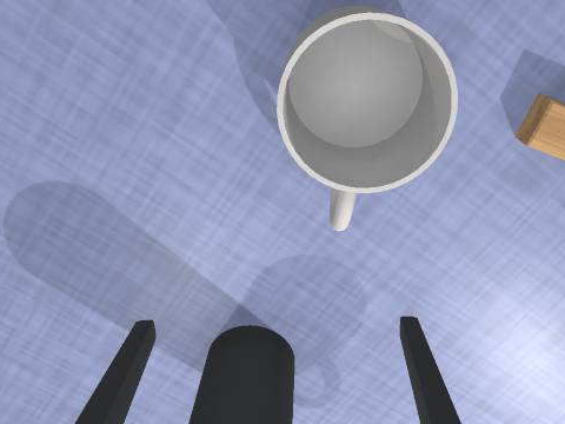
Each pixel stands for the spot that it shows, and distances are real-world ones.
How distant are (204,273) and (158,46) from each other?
0.16 meters

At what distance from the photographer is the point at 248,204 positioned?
0.36 meters

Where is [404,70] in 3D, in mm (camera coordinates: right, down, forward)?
(75, -87, 312)

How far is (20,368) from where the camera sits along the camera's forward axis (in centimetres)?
42.8

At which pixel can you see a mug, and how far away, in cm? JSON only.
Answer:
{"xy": [365, 103], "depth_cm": 32.1}

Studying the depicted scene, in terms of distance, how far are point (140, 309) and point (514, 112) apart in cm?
30.3

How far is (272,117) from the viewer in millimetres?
333

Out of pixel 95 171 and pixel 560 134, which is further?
pixel 95 171

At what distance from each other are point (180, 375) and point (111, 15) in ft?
0.90

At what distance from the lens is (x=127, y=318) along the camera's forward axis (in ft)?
1.32

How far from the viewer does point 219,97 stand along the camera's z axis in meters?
0.33

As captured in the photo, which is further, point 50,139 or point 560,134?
point 50,139

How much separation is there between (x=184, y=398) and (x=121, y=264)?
13.3cm

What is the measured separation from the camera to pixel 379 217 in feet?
1.17

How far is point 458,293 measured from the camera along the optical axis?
0.38 metres

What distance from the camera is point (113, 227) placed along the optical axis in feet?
1.22

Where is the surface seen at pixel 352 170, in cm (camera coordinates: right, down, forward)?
(4.0, -2.4, 29.3)
